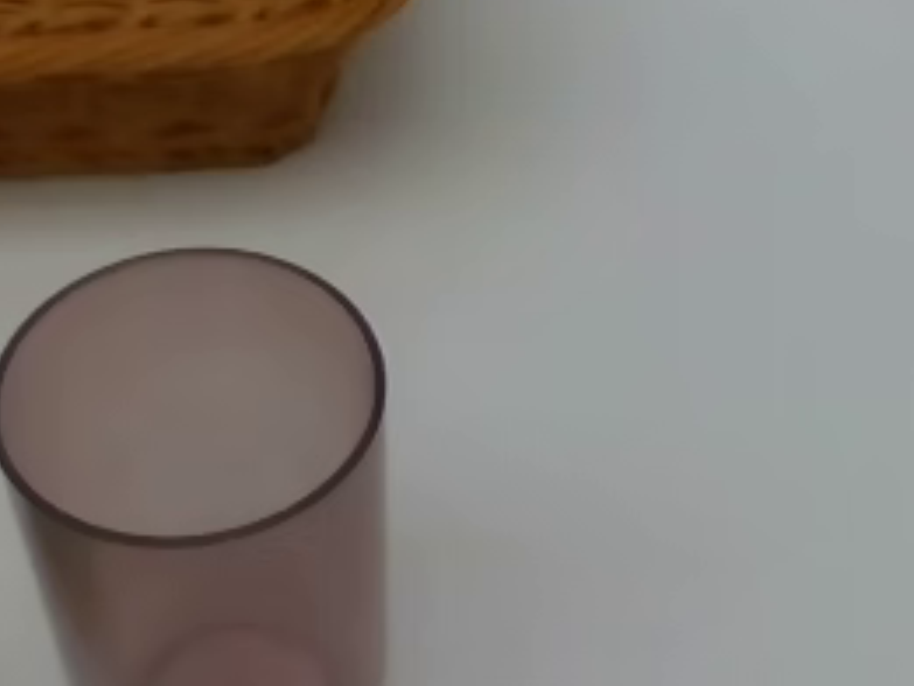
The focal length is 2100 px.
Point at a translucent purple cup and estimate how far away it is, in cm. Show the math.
Location: (183, 411)
Opposite edges: (19, 521), (383, 521)
Size in the image = 383 - 19 = 364 px
True size ≈ 6.7 cm
Depth = focal length × true size / size in the image = 2100 × 6.7 / 364 = 38.7 cm
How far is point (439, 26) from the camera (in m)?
0.607
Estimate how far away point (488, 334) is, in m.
0.518
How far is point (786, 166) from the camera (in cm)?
56.4
